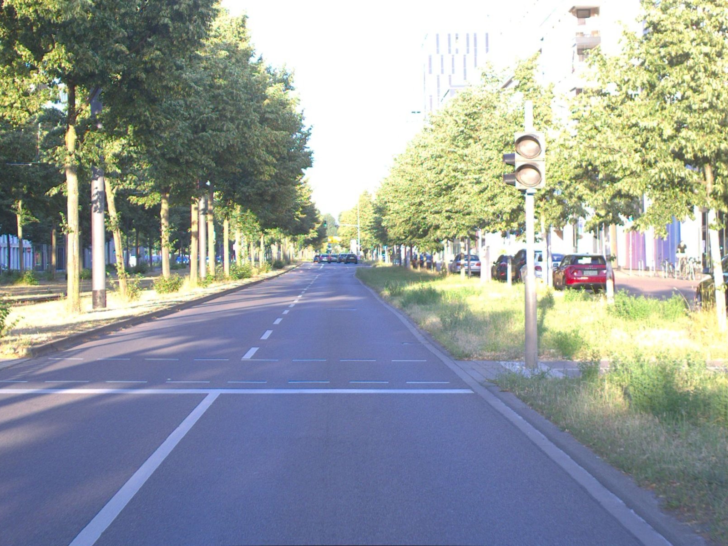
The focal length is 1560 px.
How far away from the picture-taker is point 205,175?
174 feet

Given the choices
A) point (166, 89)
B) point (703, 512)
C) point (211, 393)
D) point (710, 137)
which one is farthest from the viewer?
point (166, 89)

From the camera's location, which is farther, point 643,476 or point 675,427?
point 675,427

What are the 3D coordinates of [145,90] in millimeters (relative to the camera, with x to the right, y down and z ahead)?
(-4852, -4035, 34571)

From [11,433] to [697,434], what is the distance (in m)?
5.75

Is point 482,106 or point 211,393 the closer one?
point 211,393

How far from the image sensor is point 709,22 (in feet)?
80.4

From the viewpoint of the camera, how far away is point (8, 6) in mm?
26833

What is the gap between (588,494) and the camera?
989 cm

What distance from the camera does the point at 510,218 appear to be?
180ft

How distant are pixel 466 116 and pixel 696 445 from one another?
210ft

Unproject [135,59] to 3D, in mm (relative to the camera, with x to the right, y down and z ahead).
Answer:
(-4896, -4554, 33364)

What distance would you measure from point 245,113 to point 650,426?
4153cm

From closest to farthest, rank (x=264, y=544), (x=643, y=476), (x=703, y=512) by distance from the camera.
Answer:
(x=264, y=544), (x=703, y=512), (x=643, y=476)

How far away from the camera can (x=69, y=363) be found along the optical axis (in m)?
21.9

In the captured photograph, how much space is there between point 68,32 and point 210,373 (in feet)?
24.4

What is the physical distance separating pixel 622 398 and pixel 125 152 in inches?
1186

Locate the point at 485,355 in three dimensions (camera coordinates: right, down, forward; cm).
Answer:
(176, 119, 2275)

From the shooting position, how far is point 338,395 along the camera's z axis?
17039mm

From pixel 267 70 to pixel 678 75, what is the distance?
133 feet

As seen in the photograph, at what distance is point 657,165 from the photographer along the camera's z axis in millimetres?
24889

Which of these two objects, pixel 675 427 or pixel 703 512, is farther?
pixel 675 427

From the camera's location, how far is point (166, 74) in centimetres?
3399
